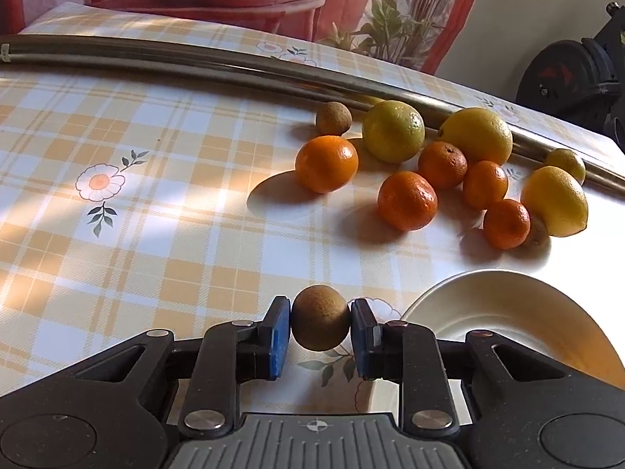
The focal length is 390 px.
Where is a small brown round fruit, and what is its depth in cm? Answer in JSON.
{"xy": [320, 316], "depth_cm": 13.5}
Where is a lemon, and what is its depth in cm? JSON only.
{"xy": [553, 194], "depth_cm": 26.1}
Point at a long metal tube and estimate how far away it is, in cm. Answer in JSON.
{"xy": [214, 64], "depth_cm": 28.6}
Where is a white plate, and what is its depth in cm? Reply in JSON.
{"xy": [512, 304], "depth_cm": 20.9}
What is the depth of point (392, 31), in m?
0.821
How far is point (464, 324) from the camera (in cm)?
19.8
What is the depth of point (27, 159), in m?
0.199
